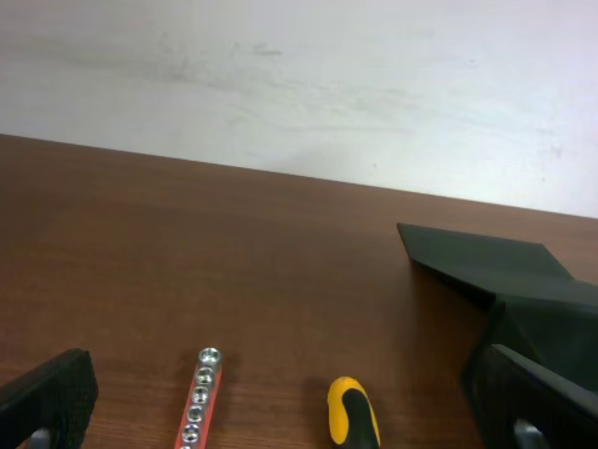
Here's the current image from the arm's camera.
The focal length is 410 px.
> Is the spot at pixel (308,84) nearer the camera than the spot at pixel (11,318), or is it the reverse?
the spot at pixel (11,318)
> What distance separates the spot at pixel (213,353) from the camera? In cm, please.
27.7 centimetres
> Does the camera see the spot at pixel (320,233) at a greater distance than the spot at pixel (506,82)?
no
> Estimate the distance from the camera to the spot at pixel (437,356). In cm, please.
34.5 centimetres
> camera to the spot at pixel (450,167) distance pls
In cm, please.
63.2 centimetres
> How far apart are the spot at pixel (320,233) and the spot at pixel (308,84) in real space, point to point? In cm, please.
22.3 centimetres
